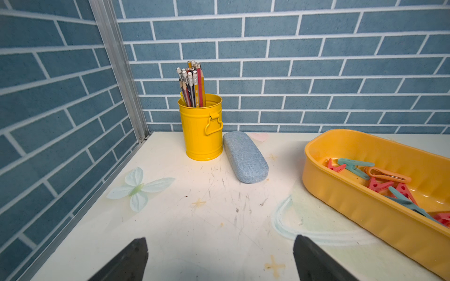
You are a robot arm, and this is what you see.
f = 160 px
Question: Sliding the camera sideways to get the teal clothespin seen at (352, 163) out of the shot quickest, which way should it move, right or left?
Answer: Left

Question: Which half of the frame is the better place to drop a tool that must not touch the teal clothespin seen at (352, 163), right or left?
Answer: Left

